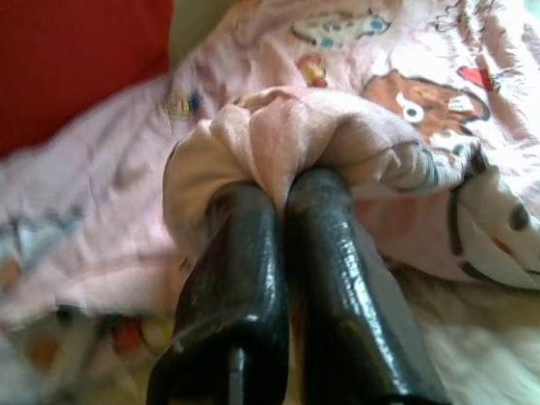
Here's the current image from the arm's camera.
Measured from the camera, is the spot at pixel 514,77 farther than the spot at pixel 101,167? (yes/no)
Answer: yes
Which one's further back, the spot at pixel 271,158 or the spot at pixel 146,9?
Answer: the spot at pixel 146,9
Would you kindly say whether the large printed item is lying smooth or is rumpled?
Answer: Rumpled and bunched up
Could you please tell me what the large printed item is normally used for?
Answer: Covering up and keeping warm
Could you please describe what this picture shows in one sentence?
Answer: Two shiny black gripper fingers are pinching a pink blanket-like fabric with cartoon prints, with something red at the upper left and pale fabric at the lower right.
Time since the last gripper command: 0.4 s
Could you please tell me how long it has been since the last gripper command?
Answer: It has been 0.4 seconds since the last gripper command.
